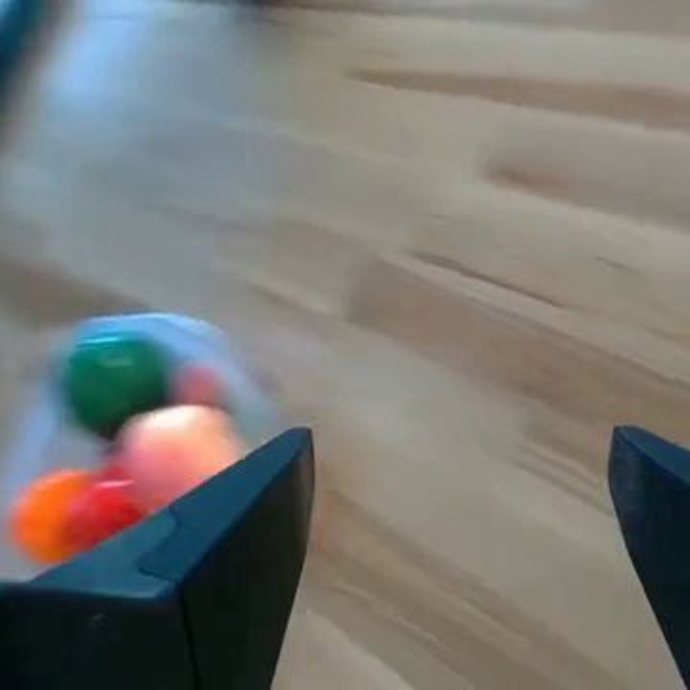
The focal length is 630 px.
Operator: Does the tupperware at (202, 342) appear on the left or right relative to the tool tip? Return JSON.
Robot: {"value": "left"}
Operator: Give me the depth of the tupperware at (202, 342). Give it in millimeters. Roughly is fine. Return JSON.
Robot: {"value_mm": 345}
